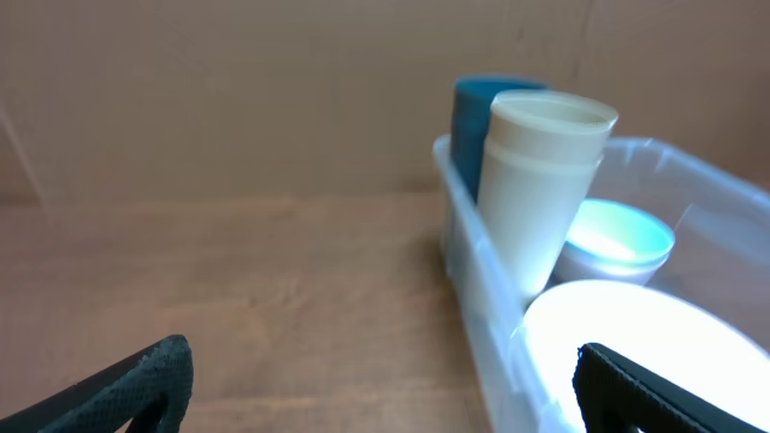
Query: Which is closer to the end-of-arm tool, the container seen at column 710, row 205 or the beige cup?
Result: the beige cup
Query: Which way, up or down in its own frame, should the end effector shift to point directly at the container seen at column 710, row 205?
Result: down
